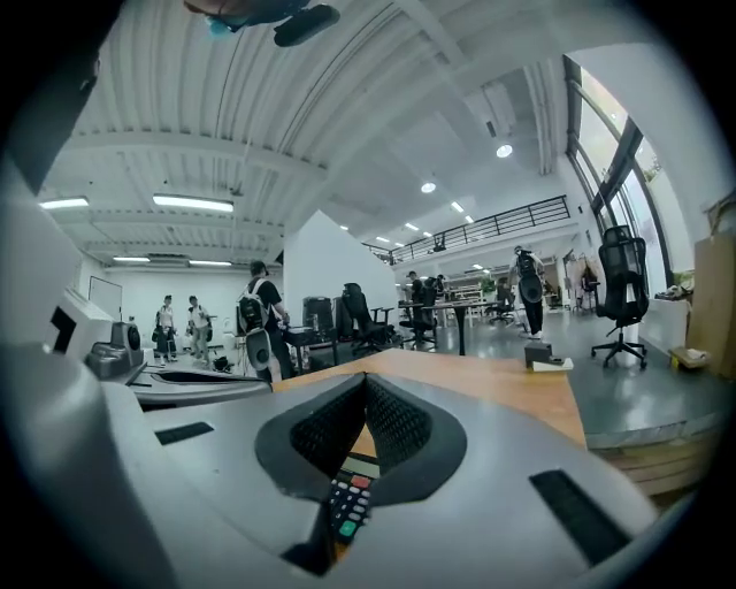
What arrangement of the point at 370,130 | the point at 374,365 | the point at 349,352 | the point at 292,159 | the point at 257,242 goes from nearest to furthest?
the point at 374,365, the point at 370,130, the point at 292,159, the point at 349,352, the point at 257,242

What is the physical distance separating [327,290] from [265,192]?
2387mm

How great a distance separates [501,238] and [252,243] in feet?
24.939

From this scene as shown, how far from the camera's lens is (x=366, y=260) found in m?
5.305

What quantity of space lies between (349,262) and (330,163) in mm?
2933

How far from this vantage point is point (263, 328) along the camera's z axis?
5.990 feet

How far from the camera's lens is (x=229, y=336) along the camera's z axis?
454.5 cm

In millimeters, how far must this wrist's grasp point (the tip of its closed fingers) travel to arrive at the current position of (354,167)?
2265

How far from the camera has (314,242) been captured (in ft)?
12.851

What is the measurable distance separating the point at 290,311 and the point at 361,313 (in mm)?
1710

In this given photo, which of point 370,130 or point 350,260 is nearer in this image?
point 370,130

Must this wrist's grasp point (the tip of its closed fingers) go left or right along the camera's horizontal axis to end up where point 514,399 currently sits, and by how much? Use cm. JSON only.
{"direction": "right", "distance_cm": 44.9}

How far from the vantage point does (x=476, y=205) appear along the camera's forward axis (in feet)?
18.160

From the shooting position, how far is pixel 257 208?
2634 millimetres

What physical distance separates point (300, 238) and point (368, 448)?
3.940 meters

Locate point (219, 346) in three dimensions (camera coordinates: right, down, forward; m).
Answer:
(-4.623, 1.756, 4.266)

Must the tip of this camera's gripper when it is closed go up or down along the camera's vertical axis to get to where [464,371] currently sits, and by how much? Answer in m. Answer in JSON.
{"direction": "down", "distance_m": 0.305}

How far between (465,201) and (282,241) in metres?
6.595

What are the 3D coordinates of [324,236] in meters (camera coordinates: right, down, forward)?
(-1.089, -1.358, 4.193)

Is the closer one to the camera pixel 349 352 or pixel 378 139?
pixel 378 139

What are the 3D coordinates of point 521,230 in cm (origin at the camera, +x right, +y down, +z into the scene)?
(493.8, -192.3, 434.8)

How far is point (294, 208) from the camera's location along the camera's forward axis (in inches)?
109.66

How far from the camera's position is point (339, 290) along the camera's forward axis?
427.9 cm

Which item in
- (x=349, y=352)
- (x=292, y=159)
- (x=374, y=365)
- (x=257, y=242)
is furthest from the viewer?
(x=257, y=242)

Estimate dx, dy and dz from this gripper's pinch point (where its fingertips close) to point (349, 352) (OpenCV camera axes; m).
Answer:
(-0.316, 0.999, 2.716)

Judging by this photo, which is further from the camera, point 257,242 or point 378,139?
point 257,242

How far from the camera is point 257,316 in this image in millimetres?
1815
